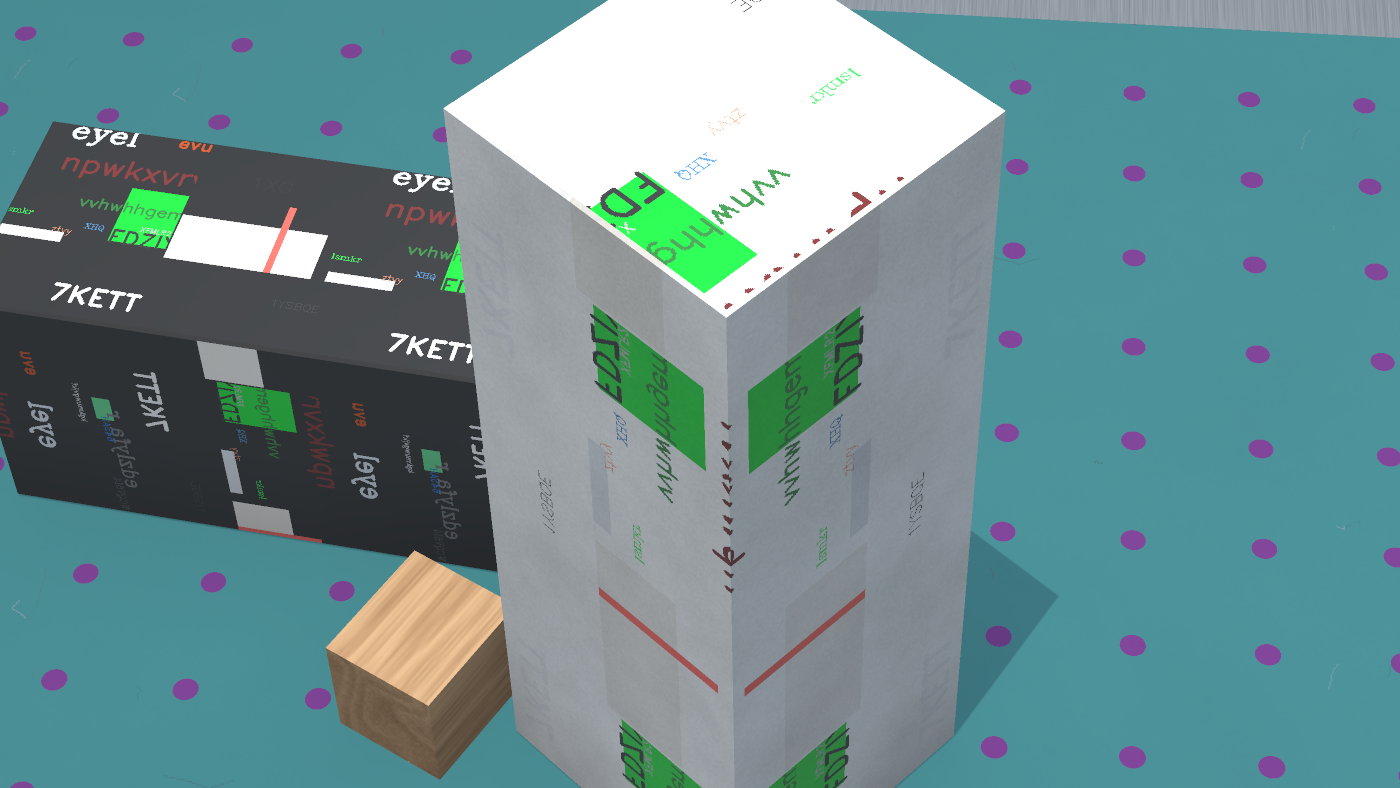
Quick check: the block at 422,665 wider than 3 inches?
No.
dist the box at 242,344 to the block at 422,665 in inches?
About 3.4 inches.
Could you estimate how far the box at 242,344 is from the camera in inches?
About 27.2 inches.
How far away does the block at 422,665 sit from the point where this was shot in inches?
About 26.8 inches.
